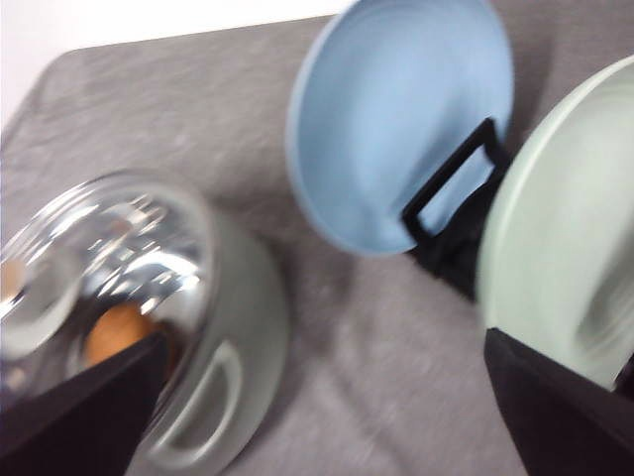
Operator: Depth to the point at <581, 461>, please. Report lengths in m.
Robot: Approximately 0.076 meters
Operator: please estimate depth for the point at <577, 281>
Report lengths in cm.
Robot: Approximately 27.4 centimeters
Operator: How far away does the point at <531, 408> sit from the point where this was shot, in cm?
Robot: Approximately 9.2 centimeters
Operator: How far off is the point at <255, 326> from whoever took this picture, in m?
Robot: Approximately 0.338 meters
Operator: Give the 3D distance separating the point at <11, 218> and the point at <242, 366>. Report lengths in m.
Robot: Approximately 0.548 meters
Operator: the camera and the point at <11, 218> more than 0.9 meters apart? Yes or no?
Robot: No
